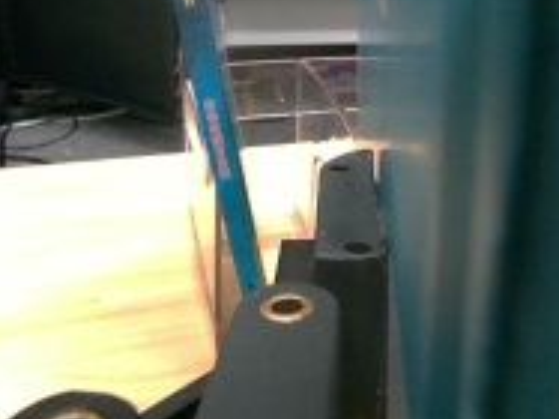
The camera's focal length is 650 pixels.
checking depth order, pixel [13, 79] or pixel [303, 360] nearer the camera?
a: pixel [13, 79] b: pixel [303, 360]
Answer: b
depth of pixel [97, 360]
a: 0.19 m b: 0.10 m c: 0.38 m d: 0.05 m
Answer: c
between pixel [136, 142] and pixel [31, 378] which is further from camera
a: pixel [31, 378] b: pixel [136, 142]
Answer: b
